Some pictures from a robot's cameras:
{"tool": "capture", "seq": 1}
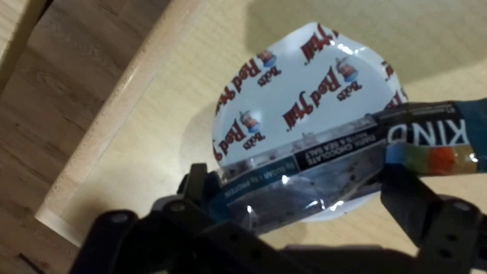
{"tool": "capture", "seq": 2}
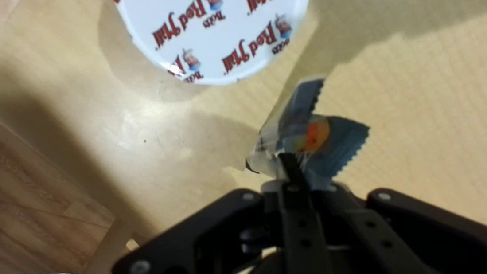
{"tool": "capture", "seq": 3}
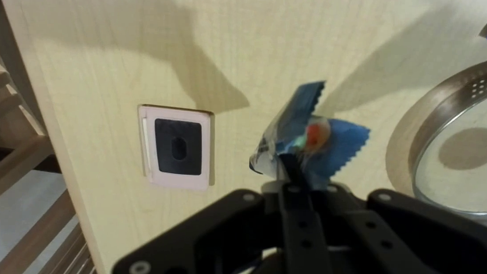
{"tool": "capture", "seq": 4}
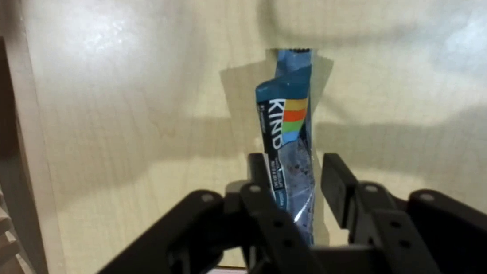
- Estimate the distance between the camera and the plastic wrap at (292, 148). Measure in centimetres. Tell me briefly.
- The depth is 20.0 cm.
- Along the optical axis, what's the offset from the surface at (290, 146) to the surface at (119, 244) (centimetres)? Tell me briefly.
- I'd say 8.5 cm.
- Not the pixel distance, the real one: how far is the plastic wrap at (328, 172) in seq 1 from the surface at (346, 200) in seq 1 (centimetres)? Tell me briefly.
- About 2.4 cm, straight-line.
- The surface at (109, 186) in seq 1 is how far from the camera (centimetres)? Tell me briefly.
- Approximately 27.1 cm.
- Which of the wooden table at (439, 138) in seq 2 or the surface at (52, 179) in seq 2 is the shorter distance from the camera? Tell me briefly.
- The wooden table at (439, 138) in seq 2 is closer.
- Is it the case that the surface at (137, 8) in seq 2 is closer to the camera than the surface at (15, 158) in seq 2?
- yes
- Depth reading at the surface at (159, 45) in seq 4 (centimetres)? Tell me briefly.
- The surface at (159, 45) in seq 4 sits about 23.0 cm away.
